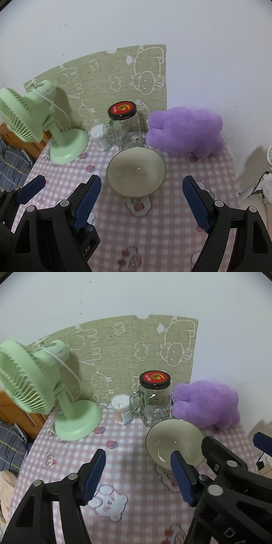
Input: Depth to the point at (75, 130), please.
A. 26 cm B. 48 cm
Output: B
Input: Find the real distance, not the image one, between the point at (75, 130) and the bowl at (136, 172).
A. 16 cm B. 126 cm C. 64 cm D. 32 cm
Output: D
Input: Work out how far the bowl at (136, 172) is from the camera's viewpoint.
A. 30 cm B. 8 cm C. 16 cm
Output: A
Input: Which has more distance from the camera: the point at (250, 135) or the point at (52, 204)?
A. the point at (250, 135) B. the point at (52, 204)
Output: A
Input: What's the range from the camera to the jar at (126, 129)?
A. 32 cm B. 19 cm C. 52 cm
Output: A
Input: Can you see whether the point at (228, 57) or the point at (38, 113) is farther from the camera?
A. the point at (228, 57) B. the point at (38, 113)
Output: B
